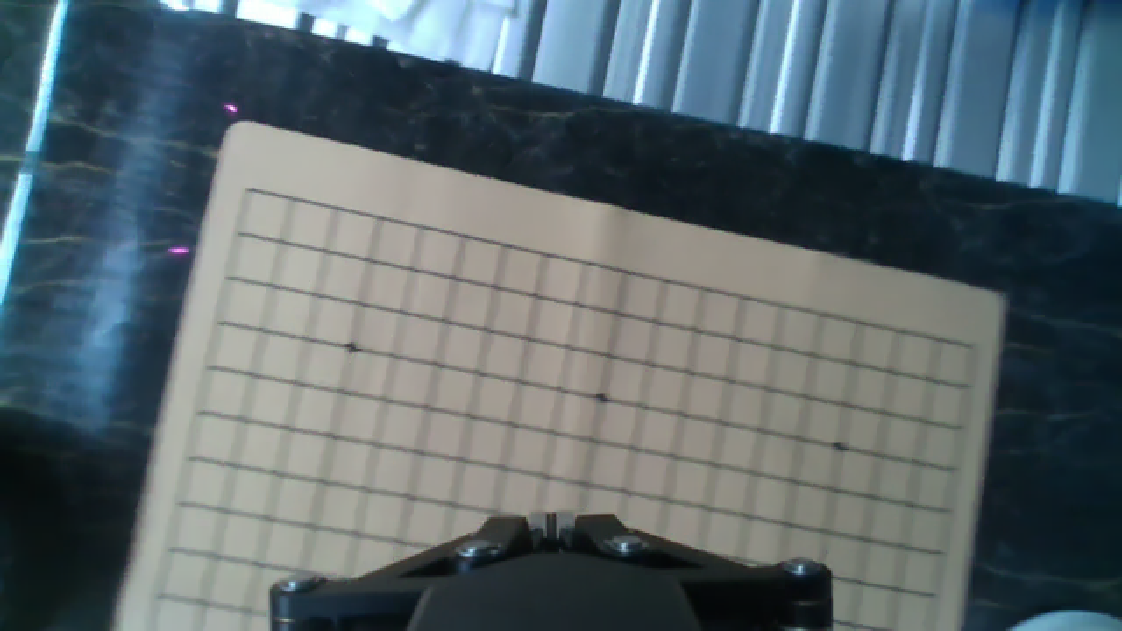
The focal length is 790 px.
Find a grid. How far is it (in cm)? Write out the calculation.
Position in the image: (458, 377)
Edges: (197, 406), (942, 561)
Span in the image = sqrt((942 - 197)^2 + (561 - 406)^2) = 761 px
Actual span ≈ 41.2 cm
Depth = focal length * actual span / span in the image = 790 * 41.2 / 761 = 42.8 cm
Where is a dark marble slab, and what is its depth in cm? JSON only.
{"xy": [158, 67], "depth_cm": 41.4}
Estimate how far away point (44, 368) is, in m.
0.403
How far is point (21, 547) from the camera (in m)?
0.397
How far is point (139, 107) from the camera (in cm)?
41.3
